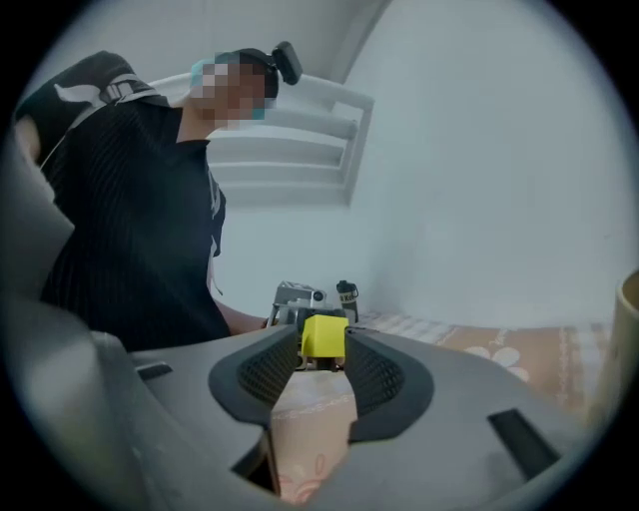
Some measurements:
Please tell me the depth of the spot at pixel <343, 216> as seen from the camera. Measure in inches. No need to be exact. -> 40 inches.
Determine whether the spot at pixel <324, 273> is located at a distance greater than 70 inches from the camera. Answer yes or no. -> No
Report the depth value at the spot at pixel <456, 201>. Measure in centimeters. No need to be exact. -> Maybe 37 centimeters.
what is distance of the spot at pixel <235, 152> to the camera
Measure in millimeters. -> I'd estimate 811 millimeters.
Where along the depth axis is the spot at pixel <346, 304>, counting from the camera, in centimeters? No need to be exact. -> 70 centimeters.
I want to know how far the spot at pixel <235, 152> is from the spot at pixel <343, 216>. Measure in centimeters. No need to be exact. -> ~86 centimeters
